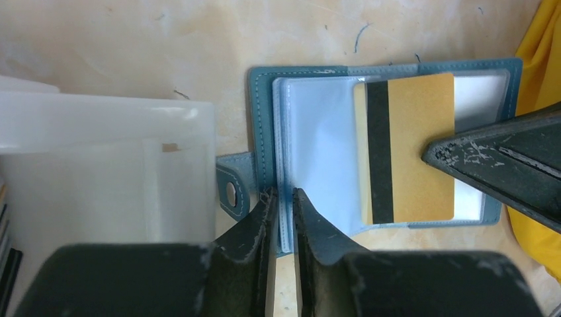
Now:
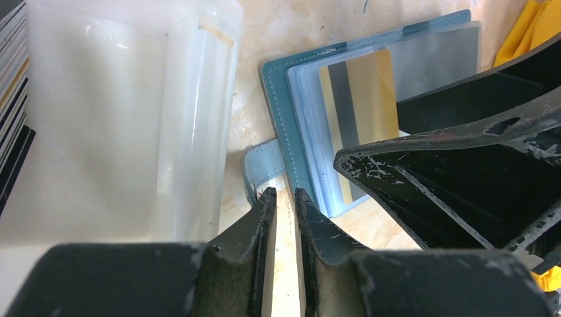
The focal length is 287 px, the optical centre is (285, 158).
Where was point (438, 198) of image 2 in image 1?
moved
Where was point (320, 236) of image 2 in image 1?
on the gripper
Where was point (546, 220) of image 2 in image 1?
out of view
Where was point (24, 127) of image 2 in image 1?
[11, 249]
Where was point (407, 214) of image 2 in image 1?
moved
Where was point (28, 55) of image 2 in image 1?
[4, 178]
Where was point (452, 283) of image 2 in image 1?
on the gripper
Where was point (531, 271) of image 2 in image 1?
on the gripper
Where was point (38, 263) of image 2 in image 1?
on the gripper
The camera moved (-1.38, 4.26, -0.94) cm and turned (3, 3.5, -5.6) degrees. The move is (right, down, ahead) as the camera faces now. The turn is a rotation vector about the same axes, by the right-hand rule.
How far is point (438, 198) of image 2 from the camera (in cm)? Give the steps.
Match in image 1: it moved, so can't triangulate
Depth ~ 11.4 cm
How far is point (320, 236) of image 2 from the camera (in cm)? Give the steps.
Match in image 1: it moves with the camera, so can't triangulate
Depth ~ 8.9 cm
